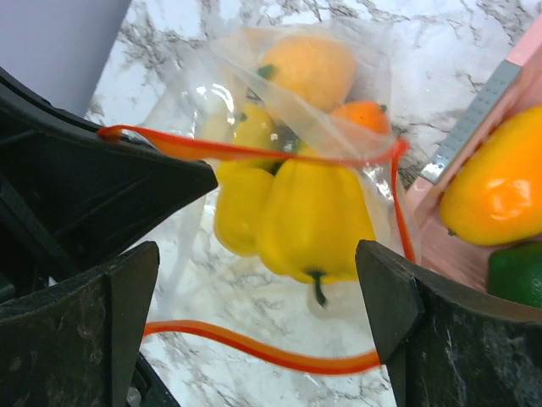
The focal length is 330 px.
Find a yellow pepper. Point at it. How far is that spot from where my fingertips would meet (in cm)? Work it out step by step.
Where the fingertips would meet: at (257, 246), depth ~ 14.9 cm
Yellow pepper: at (315, 222), depth ~ 18.8 cm
Ahead = object depth - fingertip depth = 18.8 - 14.9 = 3.9 cm
Right of the fingertips ~ 3.1 cm
Down from the fingertips ~ -0.8 cm
Distance = sqrt(ahead**2 + right**2 + down**2) = sqrt(3.9**2 + 3.1**2 + (-0.8)**2) = 5.0 cm
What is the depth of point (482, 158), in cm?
21.8
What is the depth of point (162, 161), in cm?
15.7
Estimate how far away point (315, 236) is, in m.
0.19
